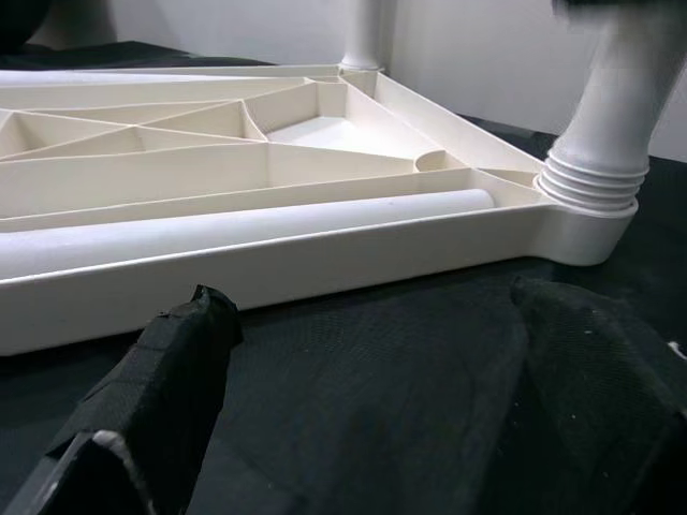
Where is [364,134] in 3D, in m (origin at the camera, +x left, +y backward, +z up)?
(-0.017, -0.399, 0.109)

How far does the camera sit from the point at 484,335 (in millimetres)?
201

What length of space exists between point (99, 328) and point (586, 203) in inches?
9.44

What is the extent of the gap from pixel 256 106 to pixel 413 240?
0.236 metres

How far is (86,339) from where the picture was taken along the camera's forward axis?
18.2 cm

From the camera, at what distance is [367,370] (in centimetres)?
18.2

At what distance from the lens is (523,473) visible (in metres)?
0.147

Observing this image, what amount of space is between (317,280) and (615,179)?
16.1 cm

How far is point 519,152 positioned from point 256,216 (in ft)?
0.601

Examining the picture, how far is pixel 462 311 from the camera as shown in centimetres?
21.3

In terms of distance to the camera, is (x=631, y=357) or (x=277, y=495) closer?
(x=631, y=357)

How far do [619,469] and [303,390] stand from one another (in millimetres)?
123

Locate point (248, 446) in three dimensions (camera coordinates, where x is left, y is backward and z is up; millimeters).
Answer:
(33, -151, -66)

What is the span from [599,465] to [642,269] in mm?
227

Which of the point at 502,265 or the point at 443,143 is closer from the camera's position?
the point at 502,265

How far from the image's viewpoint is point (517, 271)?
244mm

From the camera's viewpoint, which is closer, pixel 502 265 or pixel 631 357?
pixel 631 357

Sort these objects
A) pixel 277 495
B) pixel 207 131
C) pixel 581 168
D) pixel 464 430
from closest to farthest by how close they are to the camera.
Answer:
pixel 277 495 < pixel 464 430 < pixel 581 168 < pixel 207 131

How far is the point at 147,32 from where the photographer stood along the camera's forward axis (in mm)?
733

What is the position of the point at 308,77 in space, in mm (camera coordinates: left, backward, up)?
(37, -444, 178)

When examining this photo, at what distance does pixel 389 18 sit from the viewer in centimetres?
48.7

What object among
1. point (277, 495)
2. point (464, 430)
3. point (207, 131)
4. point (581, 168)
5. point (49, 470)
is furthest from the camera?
point (207, 131)

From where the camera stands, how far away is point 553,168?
0.237m
